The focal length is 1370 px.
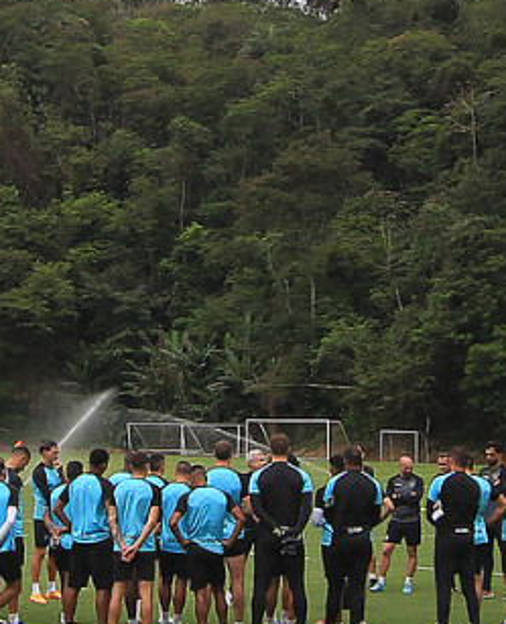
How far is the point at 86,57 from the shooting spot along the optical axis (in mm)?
80680

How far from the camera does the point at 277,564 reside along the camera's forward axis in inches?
509

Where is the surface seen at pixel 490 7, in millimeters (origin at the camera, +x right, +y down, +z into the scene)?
(12164, -15543, 71330)

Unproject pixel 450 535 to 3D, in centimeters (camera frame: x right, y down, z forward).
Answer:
(189, 214, 1299)

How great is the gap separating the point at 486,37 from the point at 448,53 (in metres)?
2.75

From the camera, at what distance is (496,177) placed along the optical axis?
62.1 m

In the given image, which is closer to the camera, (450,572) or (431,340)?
(450,572)

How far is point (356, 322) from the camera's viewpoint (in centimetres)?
6259

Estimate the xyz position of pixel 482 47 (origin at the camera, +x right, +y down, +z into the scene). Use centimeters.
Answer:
(1149, -1317, 6958)

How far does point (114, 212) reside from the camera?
72407 millimetres

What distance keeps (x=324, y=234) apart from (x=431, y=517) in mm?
53090

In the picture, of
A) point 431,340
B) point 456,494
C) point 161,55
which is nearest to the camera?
point 456,494

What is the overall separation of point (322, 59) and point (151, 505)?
61.6 m

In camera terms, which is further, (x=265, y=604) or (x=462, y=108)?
(x=462, y=108)

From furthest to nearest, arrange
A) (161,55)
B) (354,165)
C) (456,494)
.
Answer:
(161,55) > (354,165) > (456,494)

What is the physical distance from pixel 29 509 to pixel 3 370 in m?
39.4

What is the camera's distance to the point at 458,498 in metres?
12.9

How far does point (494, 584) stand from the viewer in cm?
1795

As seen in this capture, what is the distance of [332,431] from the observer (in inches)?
2278

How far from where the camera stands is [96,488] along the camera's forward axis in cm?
1290

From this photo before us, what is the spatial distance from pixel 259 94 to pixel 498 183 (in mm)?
16218

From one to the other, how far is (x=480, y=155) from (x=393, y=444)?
15.4 metres

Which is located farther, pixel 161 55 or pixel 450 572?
pixel 161 55
